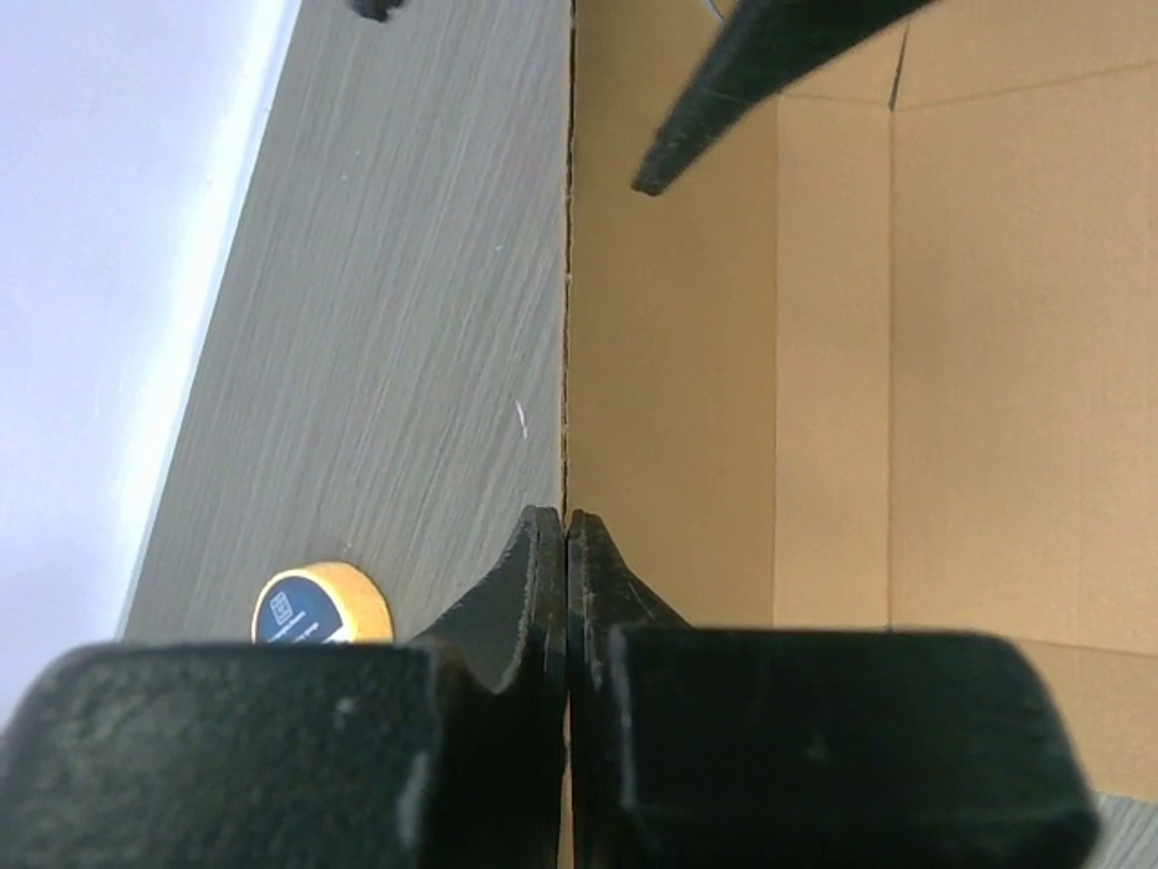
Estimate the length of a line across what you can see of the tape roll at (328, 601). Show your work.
True size ≈ 9.5 cm
Edges: (257, 601), (386, 601)
Size in pixels = 386 − 257 = 129 px
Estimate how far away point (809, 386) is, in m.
0.36
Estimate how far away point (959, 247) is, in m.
0.33
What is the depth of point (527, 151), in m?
0.45
